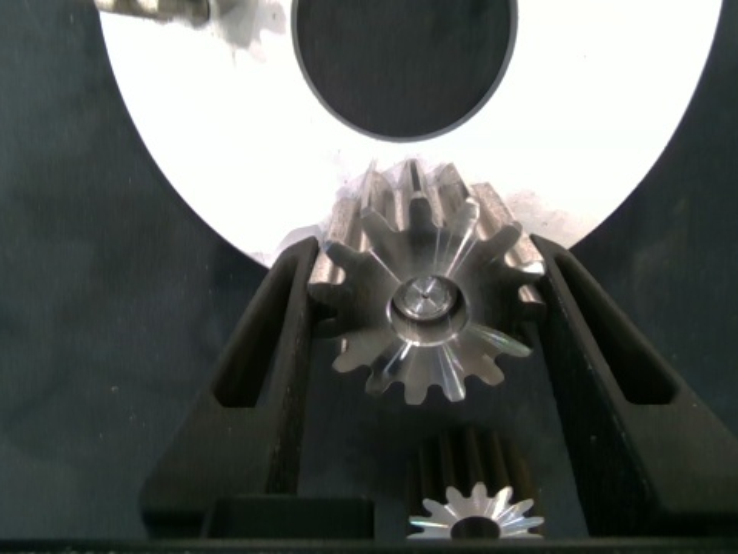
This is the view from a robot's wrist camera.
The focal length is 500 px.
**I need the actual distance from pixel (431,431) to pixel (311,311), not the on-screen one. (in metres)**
0.086 m or so.

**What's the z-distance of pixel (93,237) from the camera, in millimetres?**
It's roughly 142 mm from the lens.

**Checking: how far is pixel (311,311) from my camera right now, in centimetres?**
Around 10.1 cm.

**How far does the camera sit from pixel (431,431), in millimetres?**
167 mm.

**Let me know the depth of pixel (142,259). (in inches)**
Roughly 5.7 in.

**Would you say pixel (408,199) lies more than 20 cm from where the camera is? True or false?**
False.

